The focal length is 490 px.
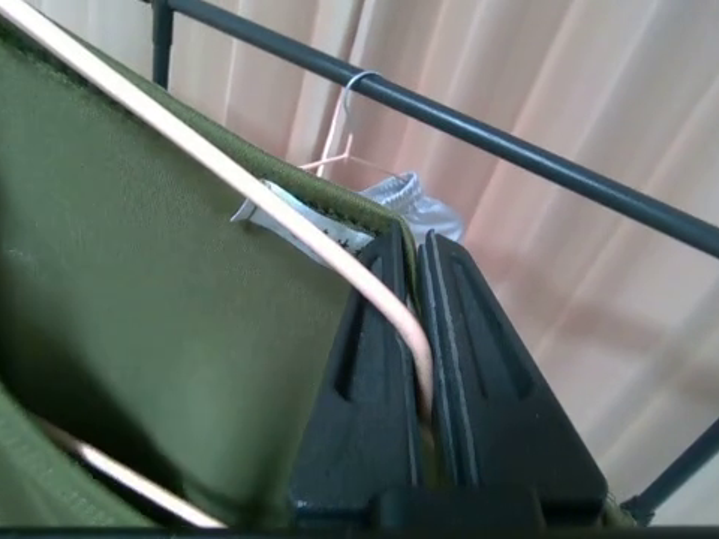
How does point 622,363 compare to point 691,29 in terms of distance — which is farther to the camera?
point 622,363

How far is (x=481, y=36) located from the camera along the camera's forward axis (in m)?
0.563

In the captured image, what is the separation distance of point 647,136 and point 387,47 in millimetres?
329

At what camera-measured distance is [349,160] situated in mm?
729

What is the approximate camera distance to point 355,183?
2.448 feet

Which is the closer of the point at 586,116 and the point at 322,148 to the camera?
the point at 586,116

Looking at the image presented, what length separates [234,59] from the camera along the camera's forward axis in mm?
757

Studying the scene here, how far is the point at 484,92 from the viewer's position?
592 millimetres

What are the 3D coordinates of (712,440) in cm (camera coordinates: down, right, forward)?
(15.1, 31.1, 41.2)

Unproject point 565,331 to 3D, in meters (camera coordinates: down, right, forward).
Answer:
(0.094, 0.309, 0.717)

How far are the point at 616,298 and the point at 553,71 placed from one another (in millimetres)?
317

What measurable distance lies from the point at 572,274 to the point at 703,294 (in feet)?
0.519

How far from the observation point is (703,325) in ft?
2.069

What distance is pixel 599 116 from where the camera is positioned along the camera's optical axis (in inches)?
21.72

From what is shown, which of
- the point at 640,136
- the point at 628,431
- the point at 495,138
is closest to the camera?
the point at 495,138

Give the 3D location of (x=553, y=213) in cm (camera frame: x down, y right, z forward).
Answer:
(-7.4, 25.6, 63.2)

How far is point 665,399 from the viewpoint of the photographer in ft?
2.343

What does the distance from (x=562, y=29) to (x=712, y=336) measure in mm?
453

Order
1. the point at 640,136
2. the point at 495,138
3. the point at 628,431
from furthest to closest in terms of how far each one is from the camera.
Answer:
the point at 628,431, the point at 640,136, the point at 495,138

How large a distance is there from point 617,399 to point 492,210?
14.45 inches

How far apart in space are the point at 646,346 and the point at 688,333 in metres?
0.056

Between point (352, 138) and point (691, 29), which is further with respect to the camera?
point (352, 138)

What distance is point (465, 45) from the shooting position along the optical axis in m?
0.574
